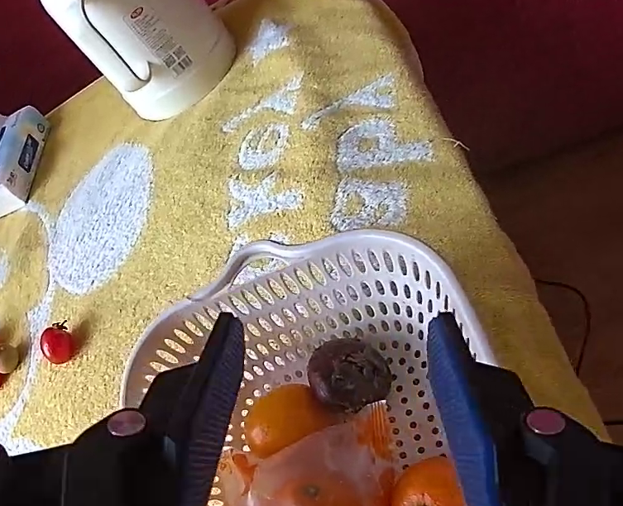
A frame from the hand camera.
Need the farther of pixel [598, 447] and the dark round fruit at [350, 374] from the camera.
dark round fruit at [350, 374]
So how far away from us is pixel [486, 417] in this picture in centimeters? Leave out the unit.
8.5
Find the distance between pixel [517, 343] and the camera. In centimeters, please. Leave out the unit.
24.4
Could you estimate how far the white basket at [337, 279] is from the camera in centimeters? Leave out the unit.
23.7
